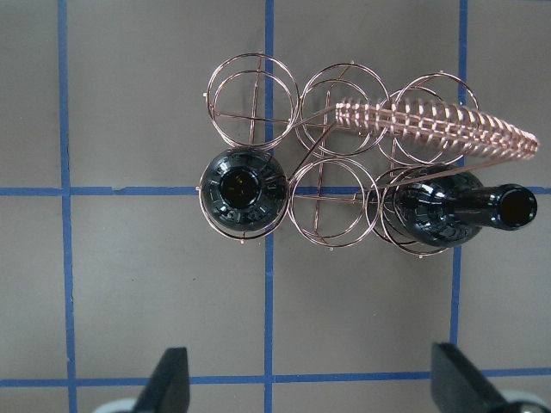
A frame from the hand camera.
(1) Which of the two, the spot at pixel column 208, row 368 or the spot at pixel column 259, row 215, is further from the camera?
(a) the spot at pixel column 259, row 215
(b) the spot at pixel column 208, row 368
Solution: (b)
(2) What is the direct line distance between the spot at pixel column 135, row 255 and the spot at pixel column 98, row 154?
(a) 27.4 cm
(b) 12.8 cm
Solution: (b)
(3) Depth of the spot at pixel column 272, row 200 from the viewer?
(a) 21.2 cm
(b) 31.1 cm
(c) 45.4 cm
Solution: (b)
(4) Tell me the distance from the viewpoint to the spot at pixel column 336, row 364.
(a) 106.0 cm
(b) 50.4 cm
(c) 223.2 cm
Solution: (b)
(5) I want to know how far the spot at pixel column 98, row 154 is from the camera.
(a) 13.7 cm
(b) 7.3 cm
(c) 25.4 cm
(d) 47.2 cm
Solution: (d)
